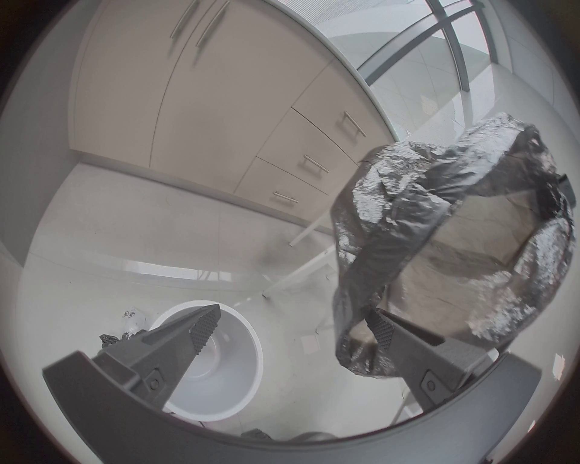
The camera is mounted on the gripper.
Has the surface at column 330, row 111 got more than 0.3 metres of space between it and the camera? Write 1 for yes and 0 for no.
1
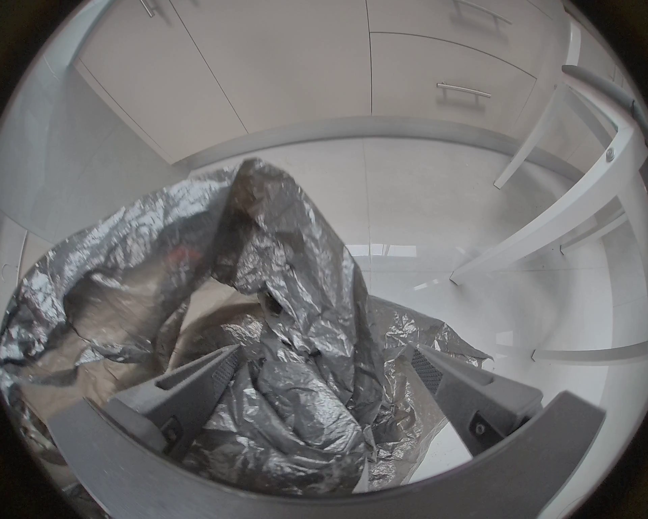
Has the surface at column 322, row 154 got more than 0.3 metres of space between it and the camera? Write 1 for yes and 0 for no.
1
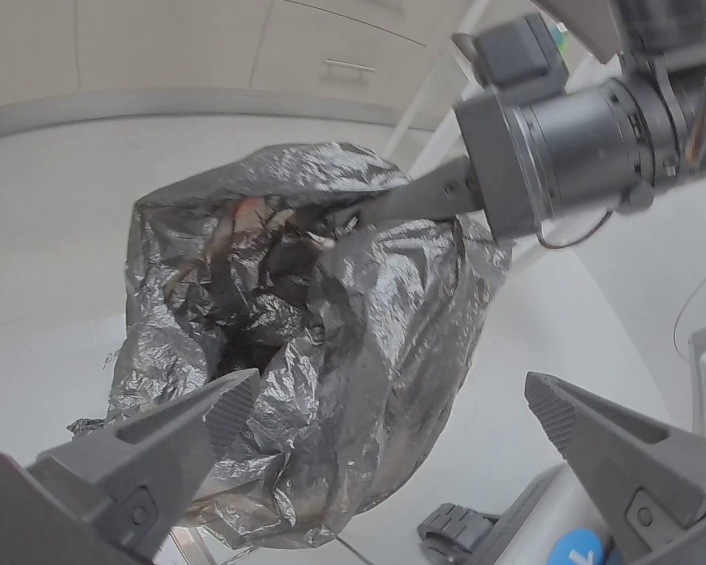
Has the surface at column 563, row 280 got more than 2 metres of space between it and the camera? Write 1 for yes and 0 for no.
0
